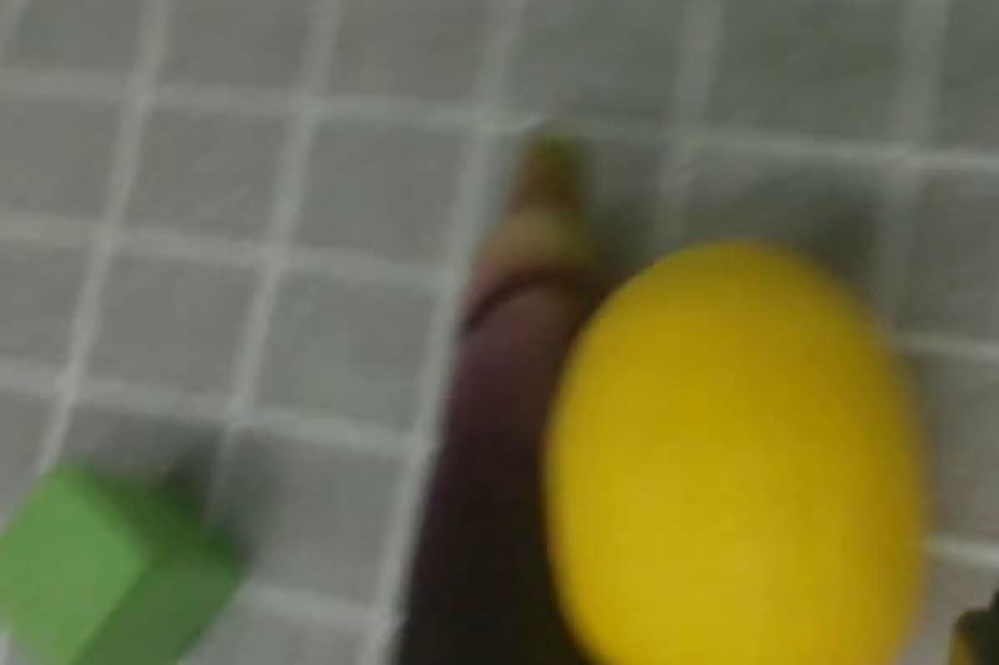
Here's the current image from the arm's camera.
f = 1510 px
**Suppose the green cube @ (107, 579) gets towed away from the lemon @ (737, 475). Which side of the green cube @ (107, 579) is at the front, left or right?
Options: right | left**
left

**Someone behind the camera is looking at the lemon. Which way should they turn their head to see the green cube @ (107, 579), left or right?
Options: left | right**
left

